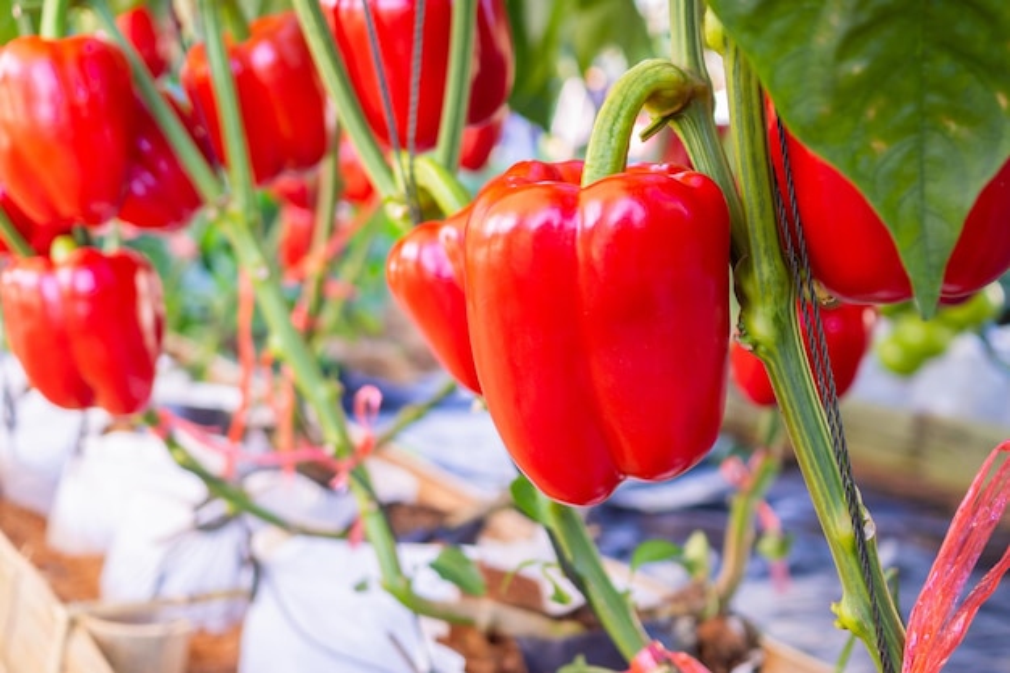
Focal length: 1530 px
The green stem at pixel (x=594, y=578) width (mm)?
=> ~13 millimetres
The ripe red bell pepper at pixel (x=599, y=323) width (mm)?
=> ~87 millimetres
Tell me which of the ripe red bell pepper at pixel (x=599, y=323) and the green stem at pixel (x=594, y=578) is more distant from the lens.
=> the green stem
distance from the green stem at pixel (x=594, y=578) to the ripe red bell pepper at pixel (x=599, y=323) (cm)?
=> ~19.1 centimetres
